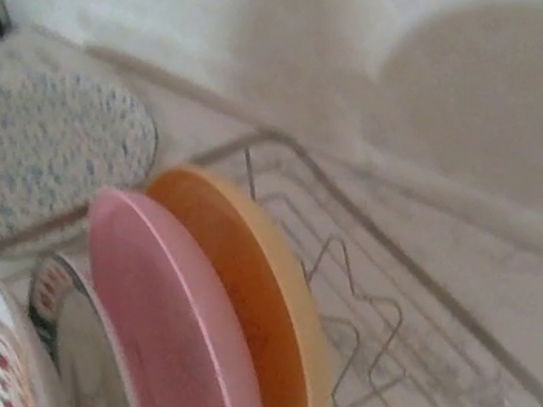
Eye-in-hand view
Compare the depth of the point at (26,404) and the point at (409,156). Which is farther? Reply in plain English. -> Between the point at (26,404) and the point at (409,156), the object deeper in the scene is the point at (409,156).
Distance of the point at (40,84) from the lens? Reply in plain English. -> In this image, the depth of the point at (40,84) is roughly 66.9cm.
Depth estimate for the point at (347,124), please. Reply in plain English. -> The distance between the camera and the point at (347,124) comes out to 56.3cm.
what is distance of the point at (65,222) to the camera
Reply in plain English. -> The point at (65,222) sits 52.1cm from the camera.
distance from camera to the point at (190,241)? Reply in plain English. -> The distance between the camera and the point at (190,241) comes out to 28.1cm.
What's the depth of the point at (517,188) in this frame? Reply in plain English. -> In camera coordinates, the point at (517,188) has a depth of 49.8cm.
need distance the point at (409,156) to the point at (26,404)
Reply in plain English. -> The actual distance between the point at (409,156) and the point at (26,404) is close to 36.7cm.
